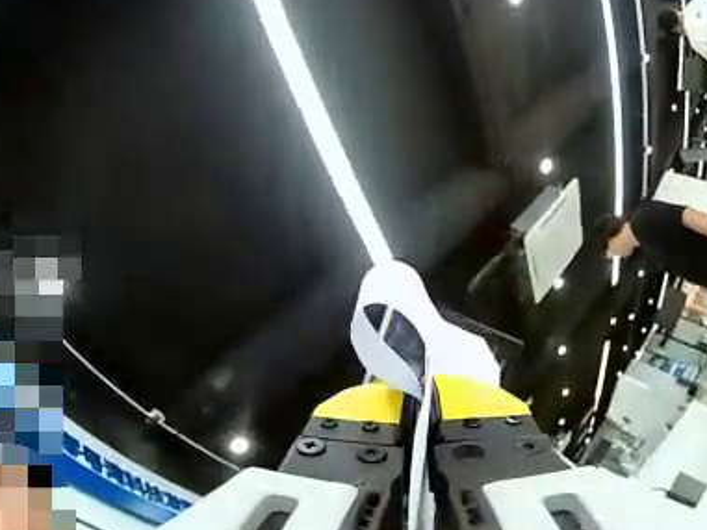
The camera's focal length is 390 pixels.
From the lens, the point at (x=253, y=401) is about 259 cm away.
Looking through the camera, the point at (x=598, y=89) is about 329 cm away.
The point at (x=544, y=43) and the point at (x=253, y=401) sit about 368 cm from each other.
